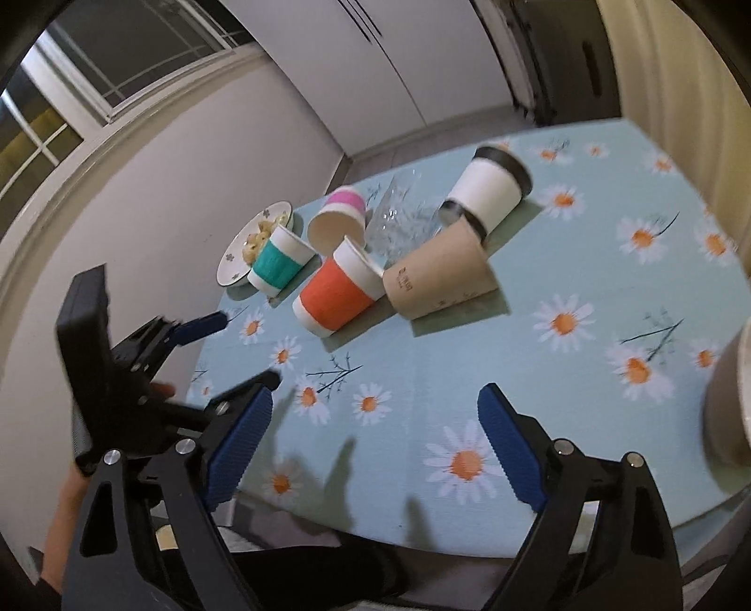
width of the orange-banded paper cup seen at (348, 285) in scene = 6.1 cm
the dark lid seen at (501, 158) distance from lens = 23.2 cm
